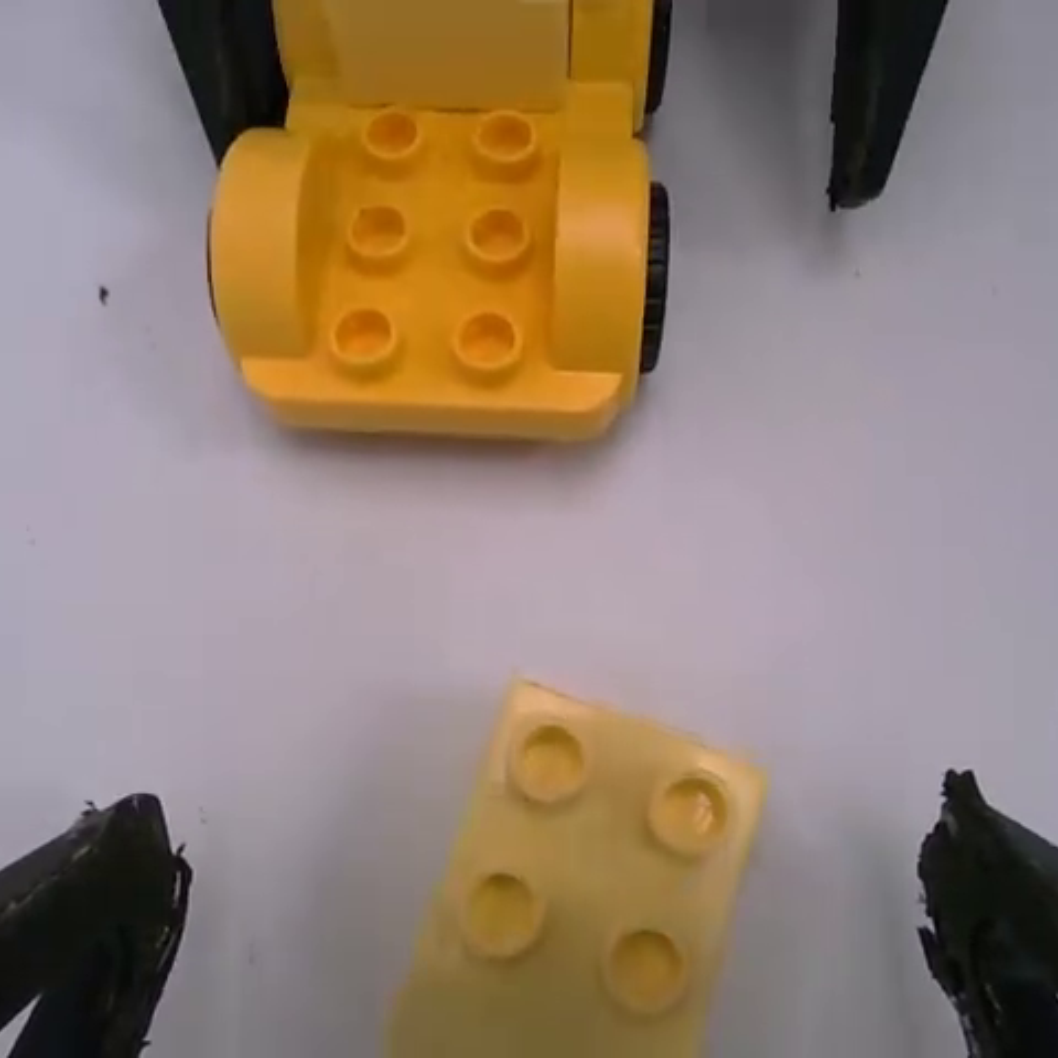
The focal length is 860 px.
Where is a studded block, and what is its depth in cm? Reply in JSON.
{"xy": [598, 871], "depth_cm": 9.5}
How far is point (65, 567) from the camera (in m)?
0.13
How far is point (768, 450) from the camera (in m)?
0.13
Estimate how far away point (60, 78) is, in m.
0.15
